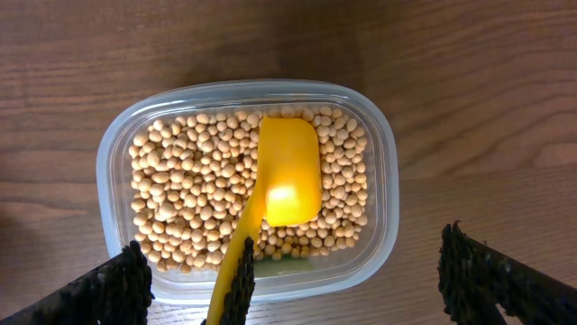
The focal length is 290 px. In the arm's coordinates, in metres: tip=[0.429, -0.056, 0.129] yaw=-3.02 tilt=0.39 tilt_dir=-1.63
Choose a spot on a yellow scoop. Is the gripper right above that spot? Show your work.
Yellow scoop: pixel (285, 198)
Where the gripper would land: (277, 221)
Offset right in the picture ≈ 0.004 m
Offset up in the picture ≈ 0.014 m
Picture right, in the arm's axes = (cos(yaw), sin(yaw)) = (cos(-3.02), sin(-3.02)) = (-0.993, -0.121)
Picture up, in the arm's axes = (-sin(yaw), cos(yaw)) = (0.121, -0.993)
Move = offset right × picture right + offset up × picture up = 0.004 × (-0.993, -0.121) + 0.014 × (0.121, -0.993) = (-0.002, -0.014) m
New position = tip + move = (0.429, -0.056) + (-0.002, -0.014) = (0.427, -0.070) m
Length of the move = √((-0.002)² + (-0.014)²) = 0.014 m
Lined up (within 0.02 m)? 0.014 < 0.02, so yes
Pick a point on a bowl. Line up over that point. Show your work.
Bowl: pixel (291, 279)
Where the gripper would land: (277, 221)
Offset right in the picture ≈ 0.009 m
Offset up in the picture ≈ -0.035 m
Picture right, in the arm's axes = (cos(yaw), sin(yaw)) = (cos(-3.02), sin(-3.02)) = (-0.993, -0.121)
Picture up, in the arm's axes = (-sin(yaw), cos(yaw)) = (0.121, -0.993)
Move = offset right × picture right + offset up × picture up = 0.009 × (-0.993, -0.121) + (-0.035) × (0.121, -0.993) = (-0.013, 0.034) m
New position = tip + move = (0.429, -0.056) + (-0.013, 0.034) = (0.416, -0.022) m
Length of the move = √((-0.013)² + 0.034²) = 0.036 m
Lined up before the move (within 0.02 m)? 0.036 ≥ 0.02, so no
